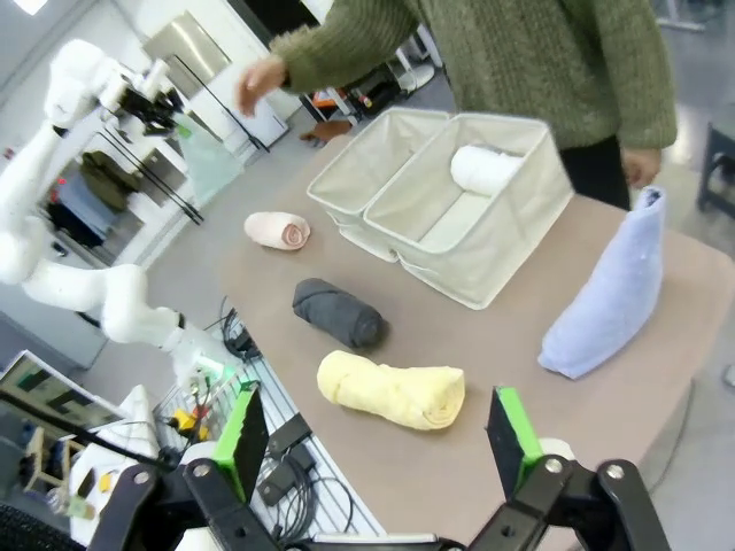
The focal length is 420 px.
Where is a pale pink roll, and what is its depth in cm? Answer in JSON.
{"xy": [279, 230], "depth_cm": 96.5}
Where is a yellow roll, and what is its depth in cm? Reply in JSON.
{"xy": [422, 398], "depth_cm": 50.1}
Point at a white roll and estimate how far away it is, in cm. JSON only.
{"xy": [484, 171], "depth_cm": 69.8}
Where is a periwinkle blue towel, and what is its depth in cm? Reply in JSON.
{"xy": [613, 304], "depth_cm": 41.6}
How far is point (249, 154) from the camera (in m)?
4.31
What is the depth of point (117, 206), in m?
3.53
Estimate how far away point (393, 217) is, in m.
0.73
